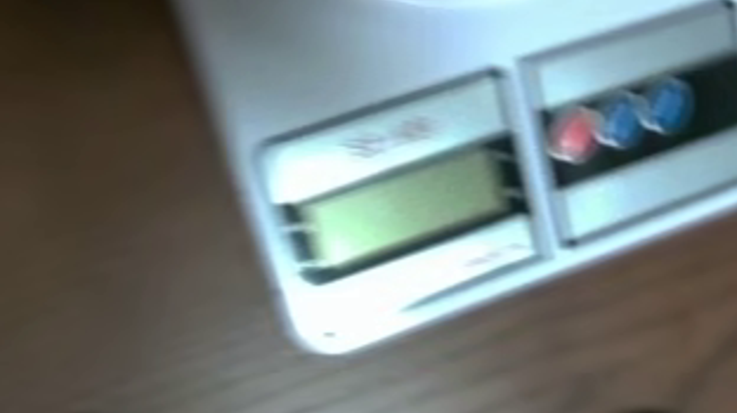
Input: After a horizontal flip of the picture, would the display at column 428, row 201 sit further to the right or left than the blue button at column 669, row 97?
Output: right
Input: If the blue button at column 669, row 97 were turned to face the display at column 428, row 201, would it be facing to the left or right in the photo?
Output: left
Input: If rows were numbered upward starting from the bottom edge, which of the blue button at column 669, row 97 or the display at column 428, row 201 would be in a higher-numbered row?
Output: the blue button
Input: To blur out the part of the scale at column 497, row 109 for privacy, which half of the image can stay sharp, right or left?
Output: left
